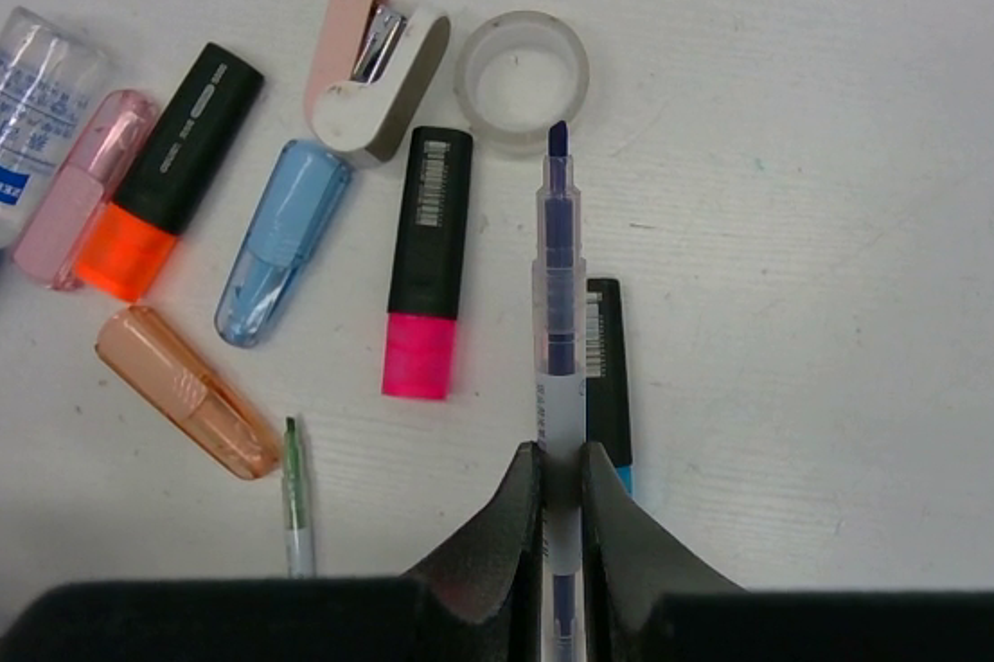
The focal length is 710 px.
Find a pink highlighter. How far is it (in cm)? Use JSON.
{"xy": [47, 249], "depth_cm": 27.3}
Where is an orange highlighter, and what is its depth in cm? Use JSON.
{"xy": [151, 209], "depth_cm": 26.9}
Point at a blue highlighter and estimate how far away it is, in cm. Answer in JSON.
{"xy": [308, 182], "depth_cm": 26.8}
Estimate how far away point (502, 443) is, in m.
0.288
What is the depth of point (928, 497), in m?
0.287
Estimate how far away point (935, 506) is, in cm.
28.7
